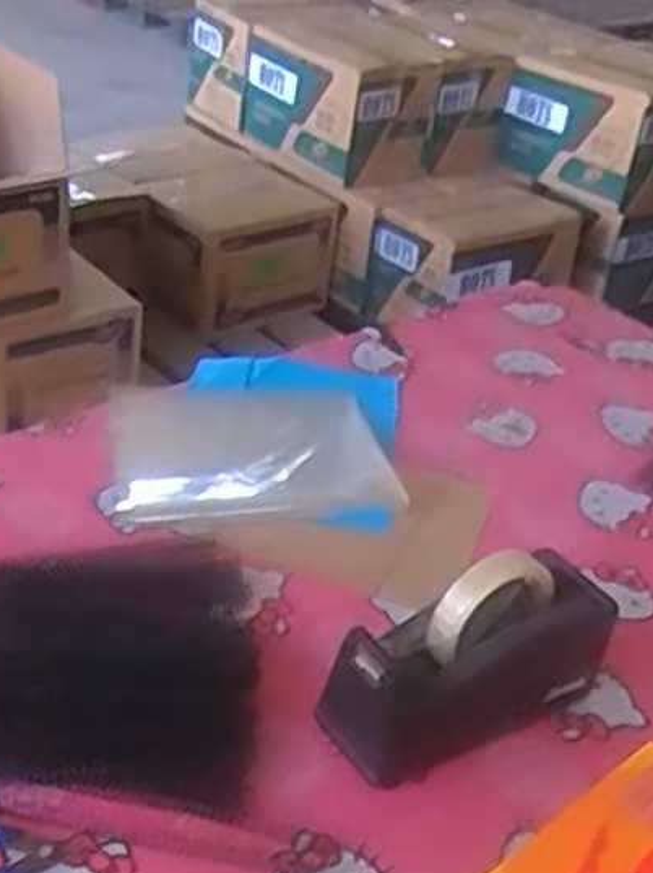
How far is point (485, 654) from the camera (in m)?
0.739
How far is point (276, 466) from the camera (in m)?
1.049
